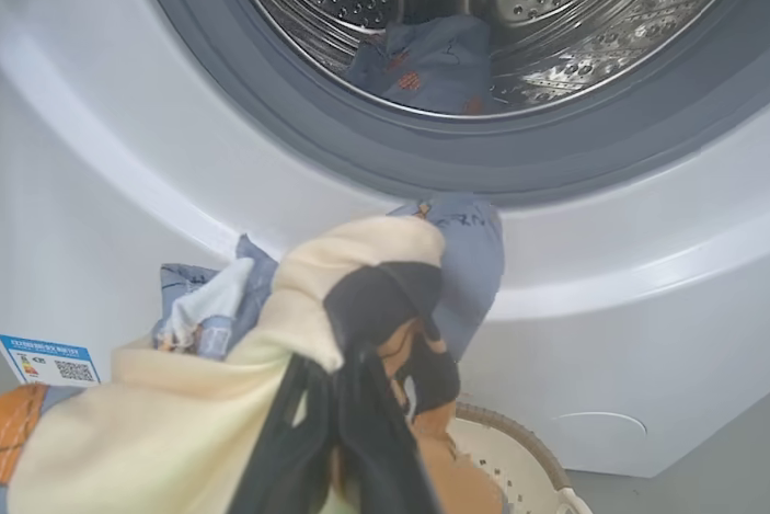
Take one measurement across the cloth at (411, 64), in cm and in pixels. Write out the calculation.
Actual size ≈ 13.3 cm
Edge pixels: (349, 64), (490, 64)
Size in pixels = 490 − 349 = 141 px
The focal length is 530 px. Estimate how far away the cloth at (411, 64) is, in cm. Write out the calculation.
Distance from the camera = focal length × actual size ÷ size in pixels = 530 × 13.3 ÷ 141 = 50.0 cm
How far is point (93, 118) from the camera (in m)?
0.27
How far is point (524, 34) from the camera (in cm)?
56.9
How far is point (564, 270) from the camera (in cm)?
33.0
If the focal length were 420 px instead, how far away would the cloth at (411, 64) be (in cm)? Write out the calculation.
Distance from the camera = focal length × actual size ÷ size in pixels = 420 × 13.3 ÷ 141 = 39.6 cm
